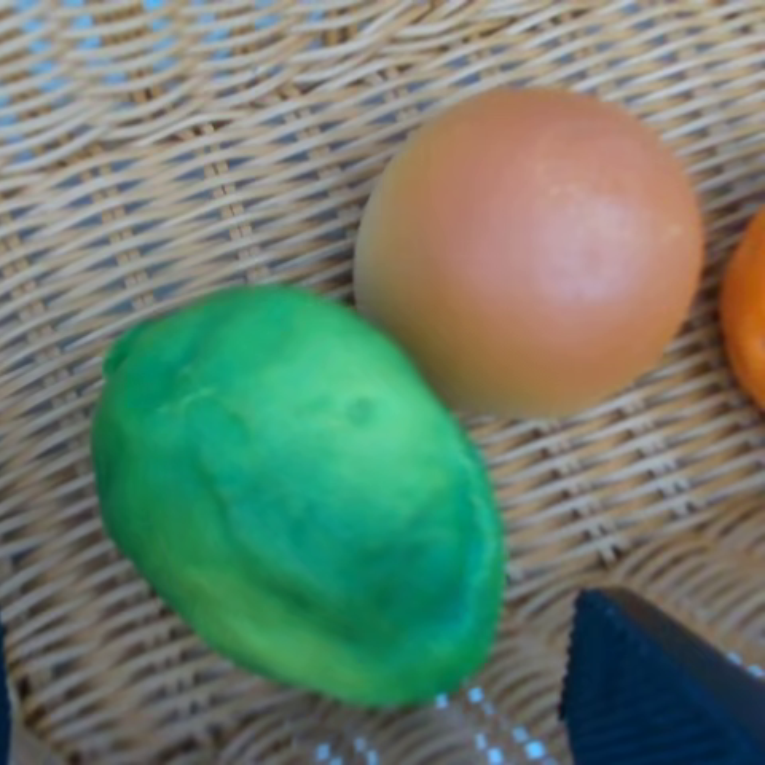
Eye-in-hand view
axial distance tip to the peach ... 7 centimetres.
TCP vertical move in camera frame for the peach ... Up.
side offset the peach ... Right by 4 centimetres.
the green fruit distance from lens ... 14 centimetres.
